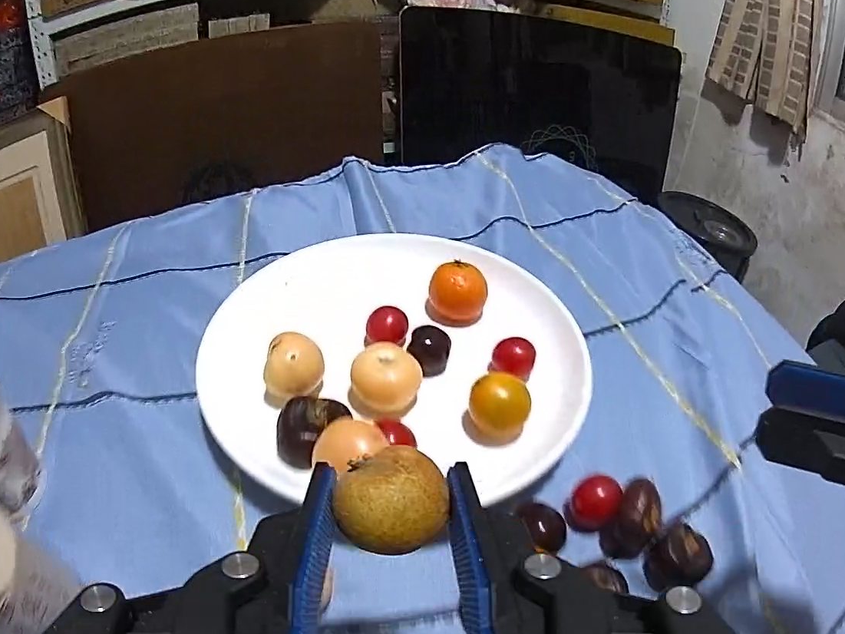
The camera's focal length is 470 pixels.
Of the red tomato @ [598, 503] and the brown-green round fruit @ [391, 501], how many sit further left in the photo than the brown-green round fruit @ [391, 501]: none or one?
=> none
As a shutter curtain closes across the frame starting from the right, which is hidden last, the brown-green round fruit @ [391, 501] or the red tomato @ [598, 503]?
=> the brown-green round fruit
